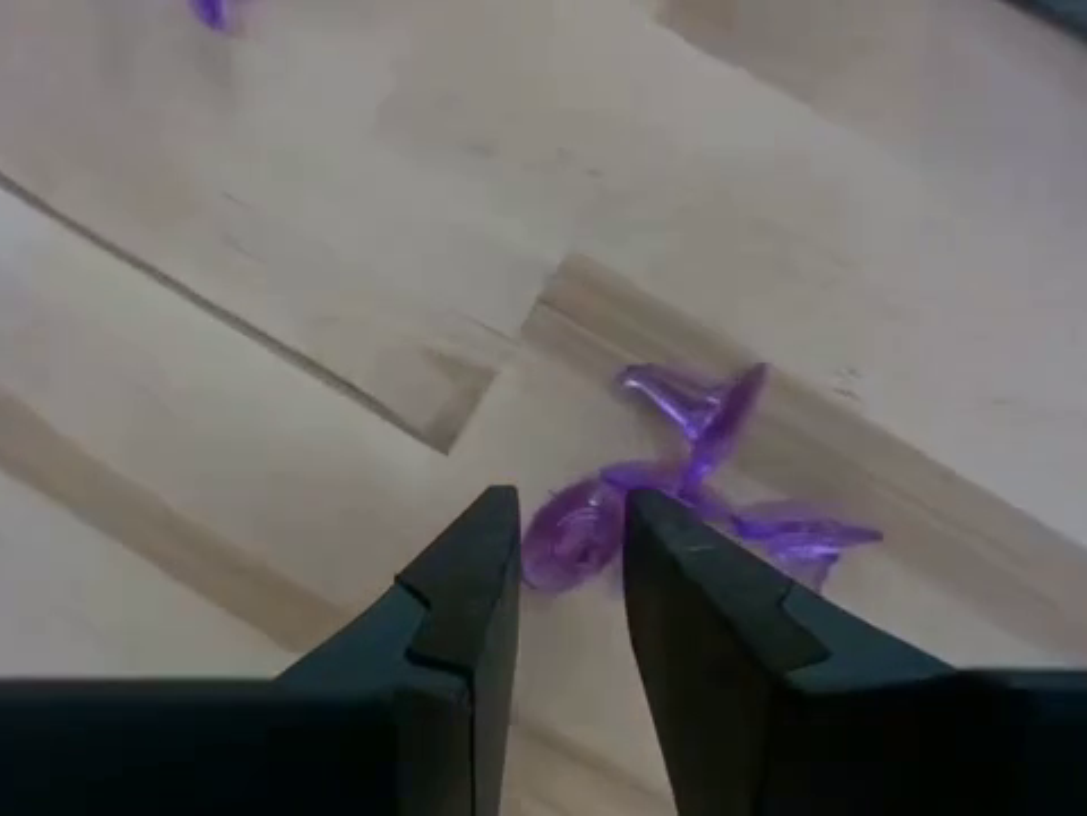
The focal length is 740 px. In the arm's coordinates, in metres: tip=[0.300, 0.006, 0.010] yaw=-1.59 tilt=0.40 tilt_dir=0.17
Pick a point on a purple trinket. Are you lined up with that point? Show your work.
Purple trinket: pixel (578, 536)
Where the gripper would land: (585, 511)
Error right in the image ≈ -0.001 m
Error up in the image ≈ -0.004 m
Image right, in the arm's axes = (cos(yaw), sin(yaw)) = (cos(-1.59), sin(-1.59)) = (-0.019, -1.000)
Image up, in the arm's axes = (-sin(yaw), cos(yaw)) = (1.000, -0.019)
Move = error right × image right + error up × image up = -0.001 × (-0.019, -1.000) + (-0.004) × (1.000, -0.019) = (-0.004, 0.001) m
Goal = tip + move = (0.300, 0.006) + (-0.004, 0.001) = (0.296, 0.007) m
Distance to move = √((-0.004)² + 0.001²) = 0.004 m
Lined up (within 0.02 m)? 0.004 < 0.02, so yes
